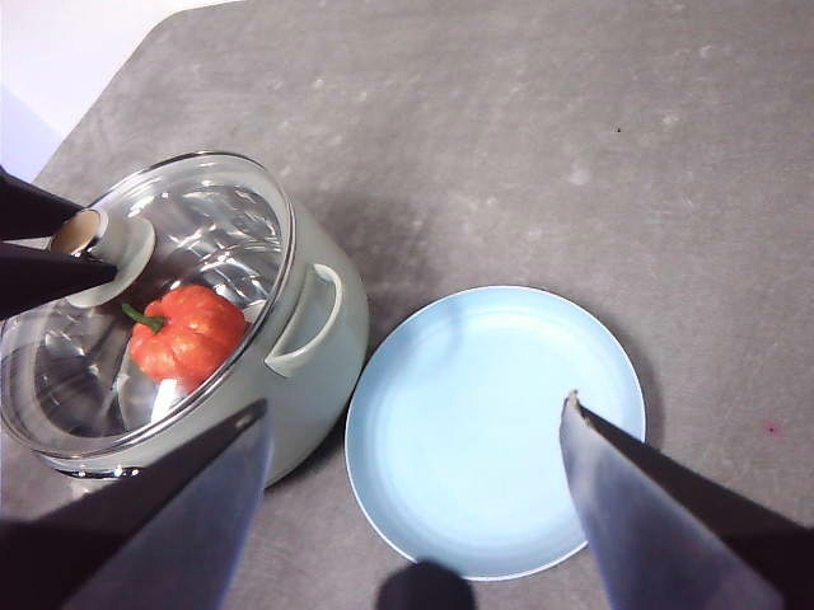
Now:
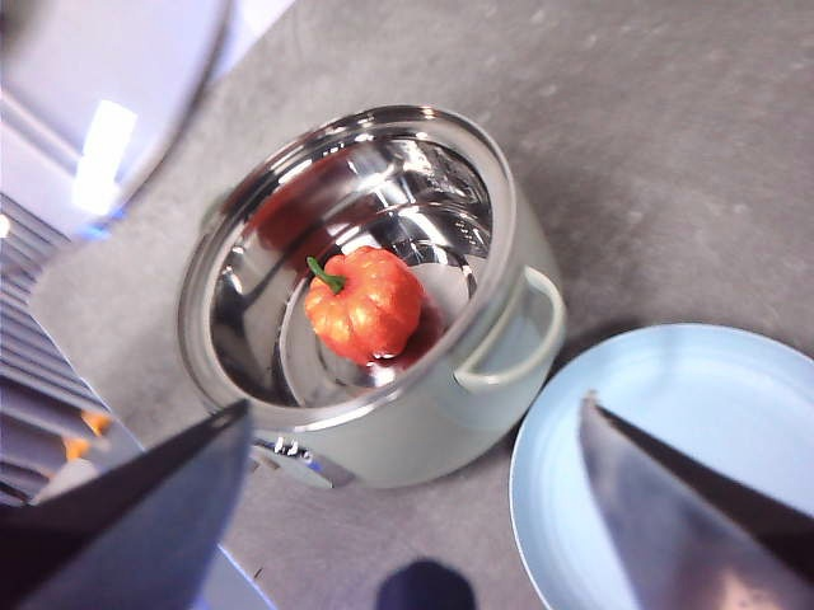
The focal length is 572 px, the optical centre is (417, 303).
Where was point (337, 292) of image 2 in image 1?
[158, 330]
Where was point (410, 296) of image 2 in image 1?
[229, 320]
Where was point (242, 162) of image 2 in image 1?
hidden
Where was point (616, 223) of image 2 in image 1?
[404, 232]
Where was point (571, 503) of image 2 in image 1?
[403, 462]
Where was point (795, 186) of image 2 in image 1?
[526, 176]
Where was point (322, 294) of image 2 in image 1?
[144, 335]
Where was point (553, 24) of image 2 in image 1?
[331, 88]
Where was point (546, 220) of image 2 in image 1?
[349, 242]
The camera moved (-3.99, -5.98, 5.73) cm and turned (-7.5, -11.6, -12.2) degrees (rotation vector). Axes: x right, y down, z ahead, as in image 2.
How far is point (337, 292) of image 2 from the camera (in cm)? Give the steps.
Match in image 1: (158, 330)
Lens distortion: small
Corrected for the turn = (158, 330) rotated by (7.5, 11.6, 12.2) degrees = (293, 216)
Shift in y = 216 - 292 = -76 px
Pixels from centre = 216 - 303 = -87 px
Depth = (focal length * move down - pixels from centre * move ahead) / shift = (572 * (-5.98) - (-87) * 5.73) / (-76) = (-3420.56 - (-498.51)) / (-76) = -2922.05 / (-76) = 38.4 cm
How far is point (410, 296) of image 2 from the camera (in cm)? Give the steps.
Match in image 1: (229, 320)
Lens distortion: small
Corrected for the turn = (229, 320) rotated by (7.5, 11.6, 12.2) degrees = (358, 219)
Shift in y = 219 - 296 = -77 px
Pixels from centre = 219 - 303 = -84 px
Depth = (focal length * move down - pixels from centre * move ahead) / shift = (572 * (-5.98) - (-84) * 5.73) / (-77) = (-3420.56 - (-481.32)) / (-77) = -2939.24 / (-77) = 38.2 cm
